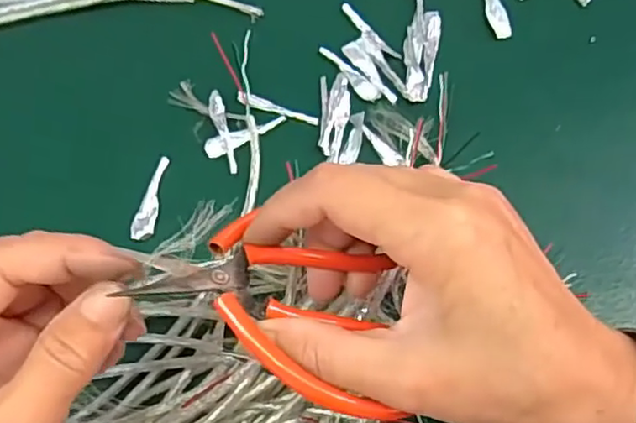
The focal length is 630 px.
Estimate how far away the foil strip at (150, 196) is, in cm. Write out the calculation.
Opposite edges: (162, 156), (142, 240)
Real size ≈ 4.5 cm
Apparent size = √((162 − 142)² + (240 − 156)²) = 86 px
Distance = focal length × real size ÷ apparent size = 630 × 4.5 ÷ 86 = 33.0 cm
